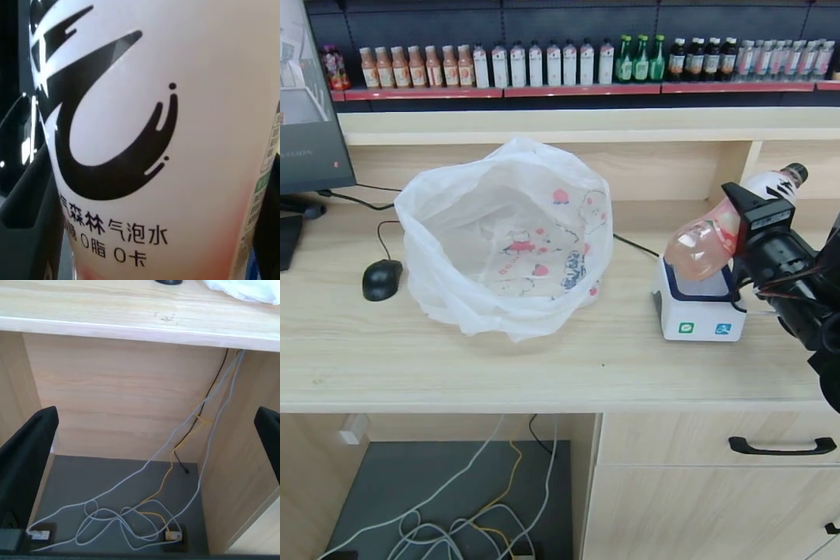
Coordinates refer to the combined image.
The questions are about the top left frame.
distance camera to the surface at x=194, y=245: 7.6 cm
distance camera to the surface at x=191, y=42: 5.7 cm
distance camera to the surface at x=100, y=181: 7.0 cm
